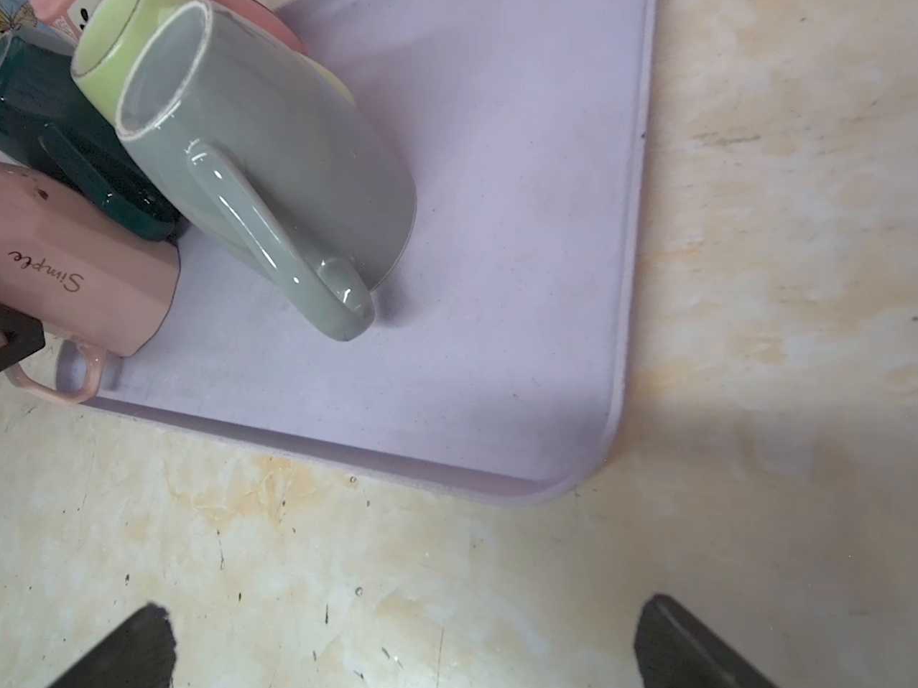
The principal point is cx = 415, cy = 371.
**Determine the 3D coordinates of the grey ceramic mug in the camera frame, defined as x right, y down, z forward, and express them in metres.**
(-0.051, -0.065, 0.162)

